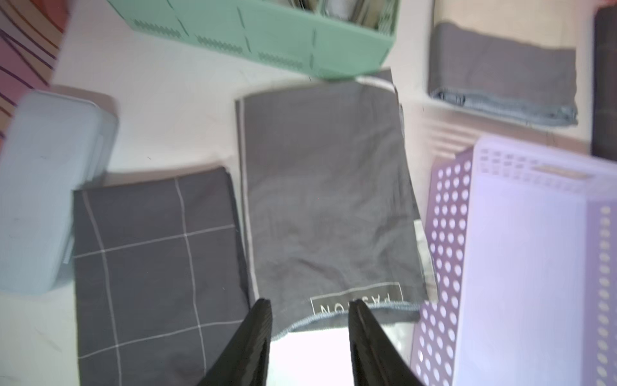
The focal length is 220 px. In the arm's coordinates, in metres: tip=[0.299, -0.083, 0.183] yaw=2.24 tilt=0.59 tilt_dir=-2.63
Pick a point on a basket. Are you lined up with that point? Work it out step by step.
Basket: pixel (519, 323)
Where the gripper would land: (294, 252)
Offset right in the picture ~ 0.295 m
Offset up in the picture ~ -0.094 m
Picture right, in the arm's axes = (cos(yaw), sin(yaw)) = (cos(2.24), sin(2.24)) = (-0.620, 0.784)
Picture up, in the arm's axes = (-sin(yaw), cos(yaw)) = (-0.784, -0.620)
Move = offset right * picture right + offset up * picture up = 0.295 * (-0.620, 0.784) + (-0.094) * (-0.784, -0.620) = (-0.109, 0.290) m
Goal = tip + move = (0.299, -0.083) + (-0.109, 0.290) = (0.190, 0.207) m
Distance to move = sqrt((-0.109)**2 + 0.290**2) = 0.310 m
Lined up (within 0.02 m)? 0.310 >= 0.02, so no
